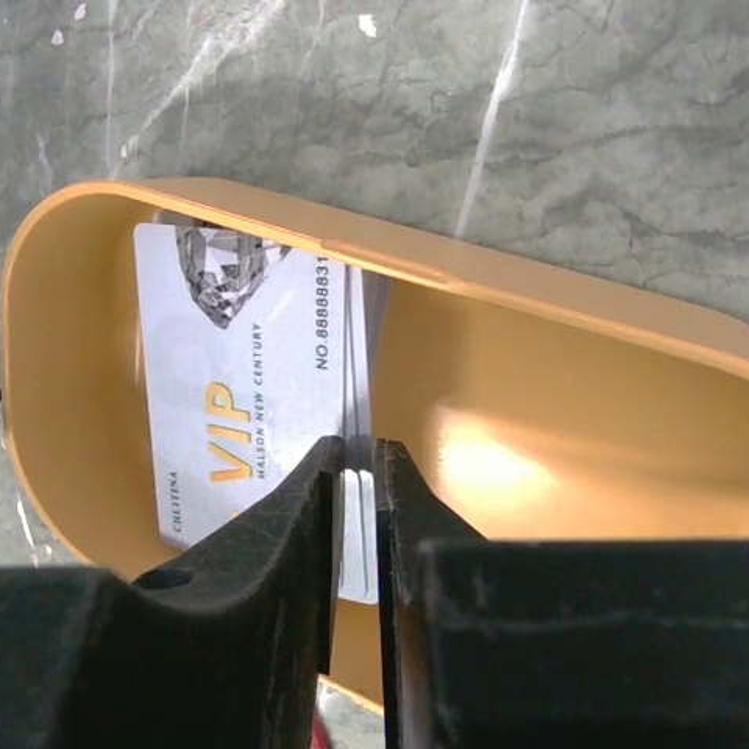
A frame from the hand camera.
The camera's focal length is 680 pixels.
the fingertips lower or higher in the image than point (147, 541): higher
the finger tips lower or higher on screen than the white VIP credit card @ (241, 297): lower
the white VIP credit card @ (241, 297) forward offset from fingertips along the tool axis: 2.8 centimeters
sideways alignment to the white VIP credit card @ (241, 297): left by 2.7 centimeters
